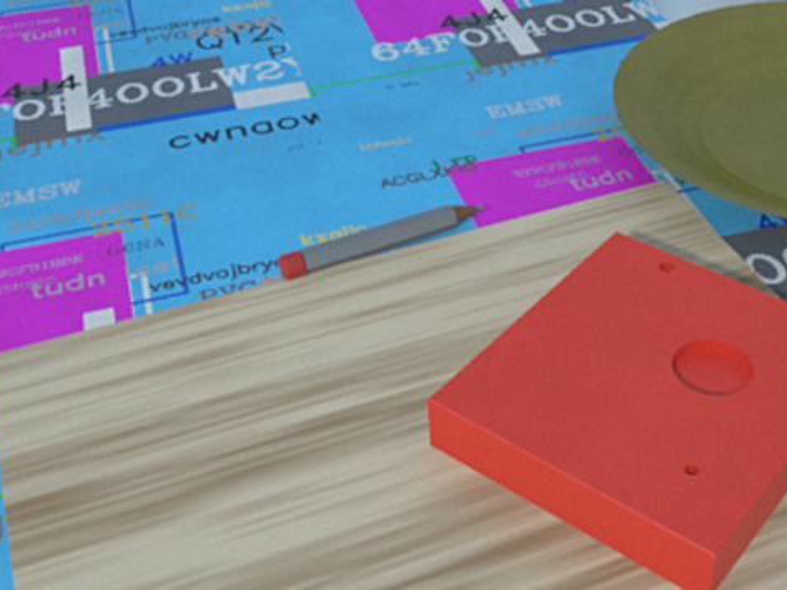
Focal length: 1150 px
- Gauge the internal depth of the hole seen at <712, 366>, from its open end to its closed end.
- roughly 0.5 centimetres
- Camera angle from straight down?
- roughly 51 degrees
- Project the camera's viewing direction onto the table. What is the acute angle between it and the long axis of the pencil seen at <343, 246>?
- roughly 69 degrees
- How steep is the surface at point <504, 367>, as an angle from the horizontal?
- roughly 0 degrees
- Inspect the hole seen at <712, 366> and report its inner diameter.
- roughly 2.6 centimetres
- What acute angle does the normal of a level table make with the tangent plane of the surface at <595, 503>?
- roughly 0 degrees
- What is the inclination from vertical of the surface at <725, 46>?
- roughly 62 degrees
